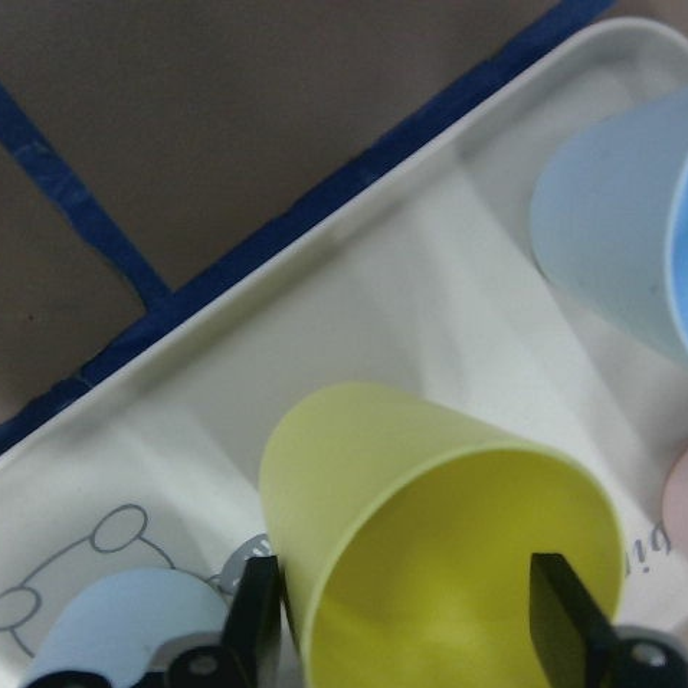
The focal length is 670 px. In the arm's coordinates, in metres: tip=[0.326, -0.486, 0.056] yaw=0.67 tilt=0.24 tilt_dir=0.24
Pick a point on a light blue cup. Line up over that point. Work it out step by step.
Light blue cup: pixel (104, 642)
Where the gripper would land: (352, 487)
Error right in the image ~ -0.072 m
Error up in the image ~ -0.015 m
Image right, in the arm's axes = (cos(yaw), sin(yaw)) = (cos(0.67), sin(0.67)) = (0.784, 0.621)
Image up, in the arm's axes = (-sin(yaw), cos(yaw)) = (-0.621, 0.784)
Move = error right * image right + error up * image up = -0.072 * (0.784, 0.621) + (-0.015) * (-0.621, 0.784) = (-0.047, -0.056) m
Goal = tip + move = (0.326, -0.486) + (-0.047, -0.056) = (0.279, -0.542) m
Distance to move = sqrt((-0.047)**2 + (-0.056)**2) = 0.073 m
Already lined up (within 0.02 m)? 0.073 >= 0.02, so no
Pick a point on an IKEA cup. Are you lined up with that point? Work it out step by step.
IKEA cup: pixel (377, 490)
Where the gripper would land: (352, 487)
Error right in the image ~ -0.010 m, ignoring height (the point only appears right of the landing spot because of the viewpoint)
Error up in the image ~ 0.033 m
Image right, in the arm's axes = (cos(yaw), sin(yaw)) = (cos(0.67), sin(0.67)) = (0.784, 0.621)
Image up, in the arm's axes = (-sin(yaw), cos(yaw)) = (-0.621, 0.784)
Move = error right * image right + error up * image up = -0.010 * (0.784, 0.621) + 0.033 * (-0.621, 0.784) = (-0.028, 0.020) m
Goal = tip + move = (0.326, -0.486) + (-0.028, 0.020) = (0.298, -0.466) m
Distance to move = sqrt((-0.028)**2 + 0.020**2) = 0.034 m
Lined up (within 0.02 m)? 0.034 >= 0.02, so no
